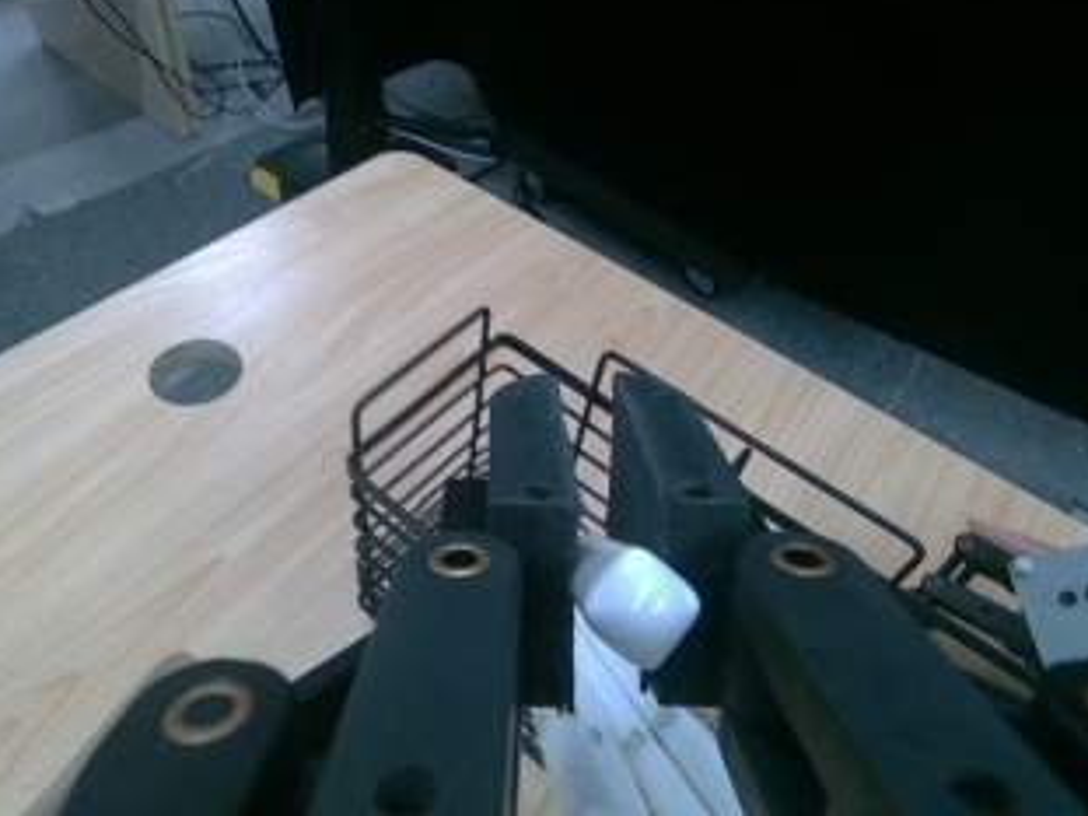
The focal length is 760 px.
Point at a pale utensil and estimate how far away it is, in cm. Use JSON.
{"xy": [631, 607], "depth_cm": 7.7}
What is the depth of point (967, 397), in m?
1.402
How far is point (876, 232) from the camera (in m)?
1.228
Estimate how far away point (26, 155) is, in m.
1.520
